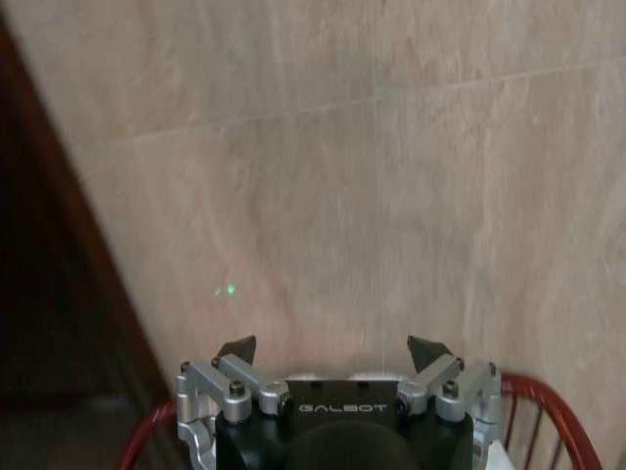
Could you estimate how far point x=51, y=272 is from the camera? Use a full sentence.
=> The depth of point x=51, y=272 is 30.3cm.
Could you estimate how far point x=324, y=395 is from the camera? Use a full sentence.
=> The depth of point x=324, y=395 is 14.1cm.
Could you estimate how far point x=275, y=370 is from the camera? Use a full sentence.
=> The depth of point x=275, y=370 is 38.2cm.
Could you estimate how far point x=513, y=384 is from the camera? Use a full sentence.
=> The depth of point x=513, y=384 is 34.2cm.
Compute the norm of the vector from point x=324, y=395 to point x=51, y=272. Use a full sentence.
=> A straight line from point x=324, y=395 to point x=51, y=272 would be 30.5cm long.
